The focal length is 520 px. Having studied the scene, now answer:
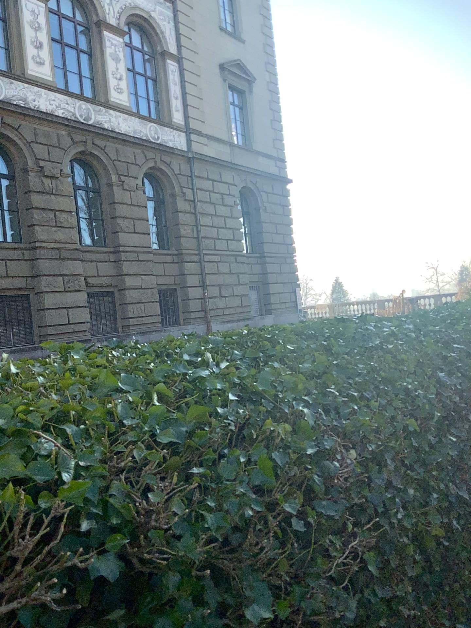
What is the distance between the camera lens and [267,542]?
3.74 feet

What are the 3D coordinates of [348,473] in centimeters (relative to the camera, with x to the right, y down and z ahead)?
(32, 47, 148)

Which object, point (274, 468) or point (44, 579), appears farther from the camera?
point (274, 468)

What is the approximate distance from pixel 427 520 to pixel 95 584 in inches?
58.0

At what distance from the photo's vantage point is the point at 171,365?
147cm

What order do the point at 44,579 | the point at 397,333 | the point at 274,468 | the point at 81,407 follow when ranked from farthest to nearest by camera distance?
the point at 397,333, the point at 274,468, the point at 81,407, the point at 44,579

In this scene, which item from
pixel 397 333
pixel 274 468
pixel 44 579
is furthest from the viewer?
pixel 397 333

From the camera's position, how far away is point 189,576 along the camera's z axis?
98 cm

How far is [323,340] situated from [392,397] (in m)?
0.51

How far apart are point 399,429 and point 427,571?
66cm

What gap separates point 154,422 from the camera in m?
1.13

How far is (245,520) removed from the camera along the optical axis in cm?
112

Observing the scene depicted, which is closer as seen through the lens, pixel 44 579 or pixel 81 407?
pixel 44 579

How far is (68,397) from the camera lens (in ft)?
3.50

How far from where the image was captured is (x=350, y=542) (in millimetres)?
1427

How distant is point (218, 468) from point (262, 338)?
1107 millimetres

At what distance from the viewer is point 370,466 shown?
5.26 feet

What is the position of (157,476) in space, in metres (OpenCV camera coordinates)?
(-0.16, 0.34, 1.05)

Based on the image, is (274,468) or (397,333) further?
(397,333)

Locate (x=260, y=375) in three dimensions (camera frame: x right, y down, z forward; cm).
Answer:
(8, 22, 165)

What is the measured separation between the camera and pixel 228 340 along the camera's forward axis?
205 cm

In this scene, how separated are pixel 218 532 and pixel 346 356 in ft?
4.60

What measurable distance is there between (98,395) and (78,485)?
0.28 meters
